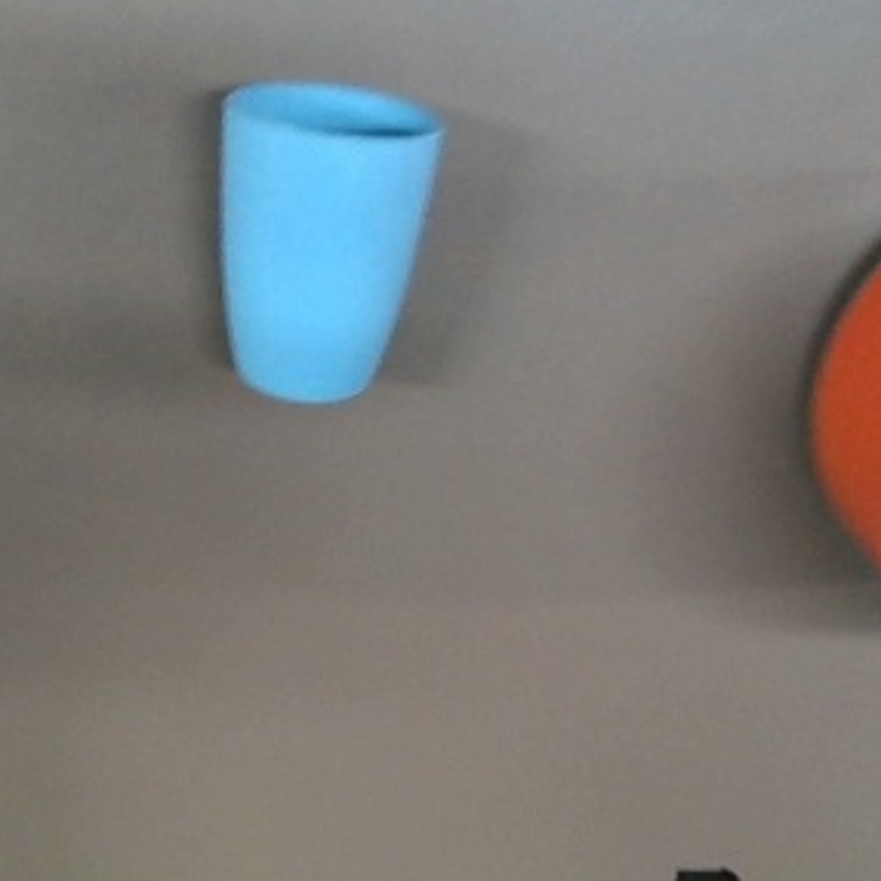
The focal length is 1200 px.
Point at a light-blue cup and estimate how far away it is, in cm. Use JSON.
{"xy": [331, 161], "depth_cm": 40.1}
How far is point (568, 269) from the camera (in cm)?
48.4
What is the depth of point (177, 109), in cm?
45.9
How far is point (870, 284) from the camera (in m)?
0.467
